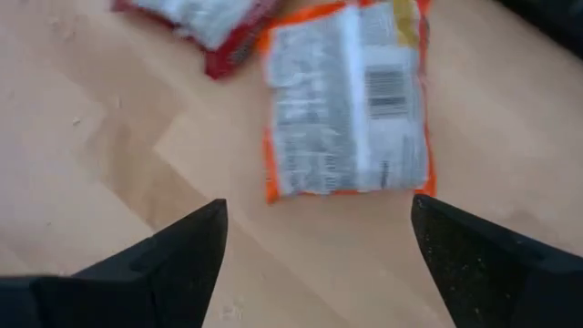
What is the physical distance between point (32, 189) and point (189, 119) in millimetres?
146

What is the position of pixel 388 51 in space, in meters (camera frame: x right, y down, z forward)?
(0.058, -0.066, 0.174)

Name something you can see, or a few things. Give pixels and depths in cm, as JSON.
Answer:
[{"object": "orange noodle packet", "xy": [351, 105], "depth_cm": 17.5}]

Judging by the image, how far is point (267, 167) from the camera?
0.207 meters

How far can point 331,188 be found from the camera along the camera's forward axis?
19.7cm

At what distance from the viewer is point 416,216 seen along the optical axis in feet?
0.339

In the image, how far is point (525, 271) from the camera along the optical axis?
6.0cm

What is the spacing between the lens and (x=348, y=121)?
17.7 cm

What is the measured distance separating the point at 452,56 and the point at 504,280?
0.195 m

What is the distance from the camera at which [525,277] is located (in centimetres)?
6.1

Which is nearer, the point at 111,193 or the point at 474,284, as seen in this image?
the point at 474,284

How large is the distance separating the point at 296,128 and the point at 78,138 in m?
0.184

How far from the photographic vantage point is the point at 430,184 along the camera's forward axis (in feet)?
0.686

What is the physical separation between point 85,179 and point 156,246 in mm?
216

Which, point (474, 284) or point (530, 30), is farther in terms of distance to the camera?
point (530, 30)

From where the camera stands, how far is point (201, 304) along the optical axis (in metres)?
0.083

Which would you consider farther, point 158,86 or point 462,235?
point 158,86

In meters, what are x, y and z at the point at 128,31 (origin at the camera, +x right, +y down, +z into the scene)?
(-0.131, -0.107, 0.238)
